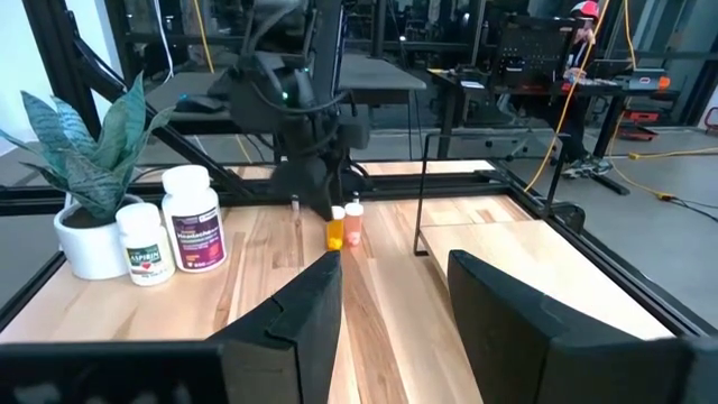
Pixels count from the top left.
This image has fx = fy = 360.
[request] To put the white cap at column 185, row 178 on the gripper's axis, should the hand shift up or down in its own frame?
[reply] down
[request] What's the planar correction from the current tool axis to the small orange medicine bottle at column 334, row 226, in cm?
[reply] left 5.6cm, down 15.9cm
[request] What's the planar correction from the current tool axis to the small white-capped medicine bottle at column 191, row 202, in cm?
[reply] left 21.9cm, down 9.4cm
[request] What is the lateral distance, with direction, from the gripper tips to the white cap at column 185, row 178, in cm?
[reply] left 22.5cm
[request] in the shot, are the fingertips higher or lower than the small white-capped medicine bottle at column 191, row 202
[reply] lower
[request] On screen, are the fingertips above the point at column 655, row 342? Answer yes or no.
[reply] yes
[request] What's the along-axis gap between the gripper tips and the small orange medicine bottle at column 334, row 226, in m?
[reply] 0.381m
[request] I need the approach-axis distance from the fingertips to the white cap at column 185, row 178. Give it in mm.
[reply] 315mm
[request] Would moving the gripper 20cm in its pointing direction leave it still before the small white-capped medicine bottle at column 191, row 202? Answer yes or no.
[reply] yes
